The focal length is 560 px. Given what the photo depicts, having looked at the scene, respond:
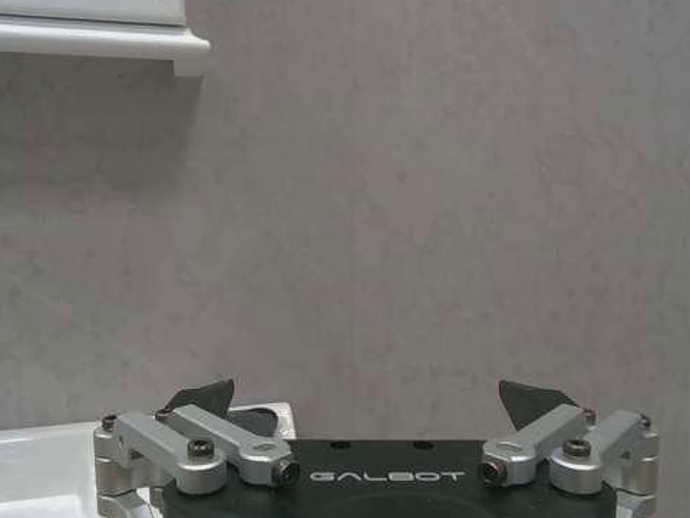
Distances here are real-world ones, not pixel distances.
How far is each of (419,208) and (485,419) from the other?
0.971 ft

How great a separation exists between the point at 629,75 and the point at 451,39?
9.83 inches

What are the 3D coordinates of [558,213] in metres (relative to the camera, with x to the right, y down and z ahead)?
(0.268, -0.058, 0.704)

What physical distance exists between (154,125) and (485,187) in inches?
15.00

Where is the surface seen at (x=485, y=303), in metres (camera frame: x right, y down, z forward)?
(0.174, 0.055, 0.698)

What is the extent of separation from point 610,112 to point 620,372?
0.352 m

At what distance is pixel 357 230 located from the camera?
638 mm

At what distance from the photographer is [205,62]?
1.843 feet

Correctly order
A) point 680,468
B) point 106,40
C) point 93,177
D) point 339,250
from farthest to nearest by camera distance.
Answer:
point 680,468, point 339,250, point 93,177, point 106,40

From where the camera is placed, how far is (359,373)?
0.672 m

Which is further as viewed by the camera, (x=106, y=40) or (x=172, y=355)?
(x=172, y=355)

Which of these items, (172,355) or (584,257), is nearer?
(172,355)

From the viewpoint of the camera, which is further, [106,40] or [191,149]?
[191,149]

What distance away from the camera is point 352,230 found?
63.6cm

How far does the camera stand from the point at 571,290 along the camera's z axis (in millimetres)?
728

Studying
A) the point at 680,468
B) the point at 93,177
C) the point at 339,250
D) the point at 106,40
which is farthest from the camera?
the point at 680,468

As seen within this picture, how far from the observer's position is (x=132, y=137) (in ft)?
1.818

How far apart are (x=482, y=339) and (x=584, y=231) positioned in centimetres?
19.2

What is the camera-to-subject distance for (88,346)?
1.889ft

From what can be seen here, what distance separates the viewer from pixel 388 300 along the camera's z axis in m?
0.664

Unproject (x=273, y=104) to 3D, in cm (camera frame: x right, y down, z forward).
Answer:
(-7.7, -16.4, 58.8)

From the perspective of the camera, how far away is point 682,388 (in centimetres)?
80.6

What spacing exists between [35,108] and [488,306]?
0.546 meters
